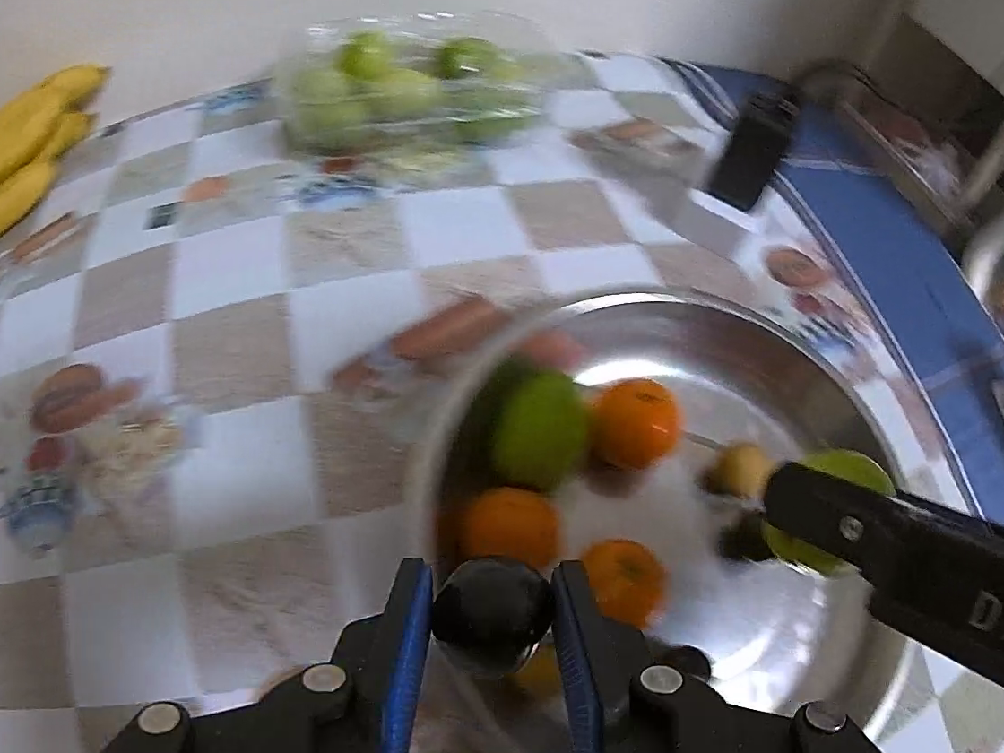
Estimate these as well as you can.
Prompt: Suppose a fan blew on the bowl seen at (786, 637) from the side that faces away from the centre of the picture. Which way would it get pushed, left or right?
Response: left

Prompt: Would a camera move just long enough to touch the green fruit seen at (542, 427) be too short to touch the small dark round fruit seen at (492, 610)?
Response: no

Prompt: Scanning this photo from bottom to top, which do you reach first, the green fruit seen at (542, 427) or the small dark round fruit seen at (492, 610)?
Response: the small dark round fruit

